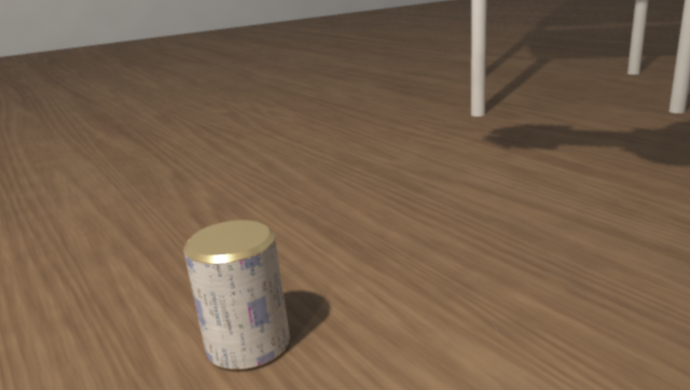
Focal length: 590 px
distance camera to the can @ x=238, y=293 (mm) = 470
depth order the surface at x=396, y=153 vs the surface at x=312, y=89 - farther = surface at x=312, y=89
depth reading for the surface at x=234, y=297 (mm) = 471
depth reading for the surface at x=231, y=204 (mm) = 858
depth of the surface at x=301, y=309 (mm) = 582
